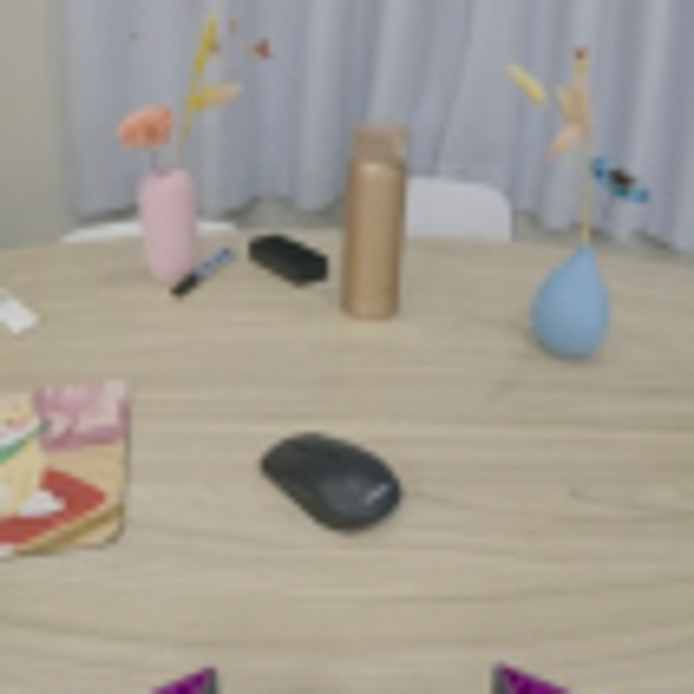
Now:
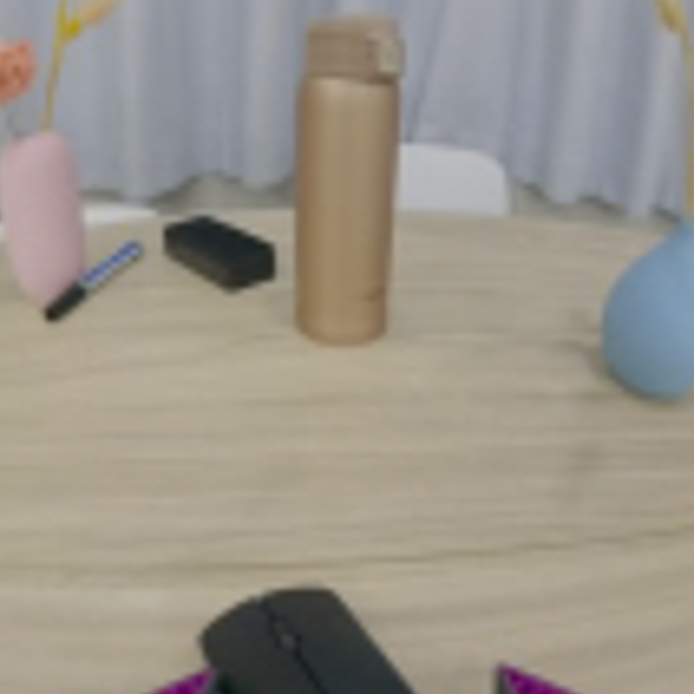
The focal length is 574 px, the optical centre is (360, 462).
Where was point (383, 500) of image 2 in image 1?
[386, 394]
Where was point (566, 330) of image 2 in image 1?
[515, 317]
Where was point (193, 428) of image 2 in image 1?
[281, 357]
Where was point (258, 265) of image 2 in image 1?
[316, 270]
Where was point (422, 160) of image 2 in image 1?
[440, 192]
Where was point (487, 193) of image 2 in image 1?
[493, 219]
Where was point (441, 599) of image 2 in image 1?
[413, 435]
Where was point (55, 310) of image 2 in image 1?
[178, 290]
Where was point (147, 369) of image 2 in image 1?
[249, 327]
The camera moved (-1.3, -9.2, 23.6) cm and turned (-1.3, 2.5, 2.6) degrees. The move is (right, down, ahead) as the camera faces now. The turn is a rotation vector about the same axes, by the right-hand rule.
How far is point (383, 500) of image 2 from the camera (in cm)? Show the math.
Match in image 1: (386, 394)
Lens distortion: small
Without the rotation = (386, 394) rotated by (1.3, -2.5, -2.6) degrees = (358, 380)
Shift in y = 380 - 500 = -120 px
Pixels from centre = 380 - 462 = -82 px
Depth = (focal length × move down - pixels from centre × move ahead) / shift = (574 × (-9.2) - (-82) × 23.6) / (-120) = (-5280.8 - (-1935.2)) / (-120) = -3345.6 / (-120) = 27.9 cm
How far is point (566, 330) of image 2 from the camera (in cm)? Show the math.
Match in image 1: (515, 317)
Lens distortion: too large to triangulate
Estimated depth ≈ 43.0 cm
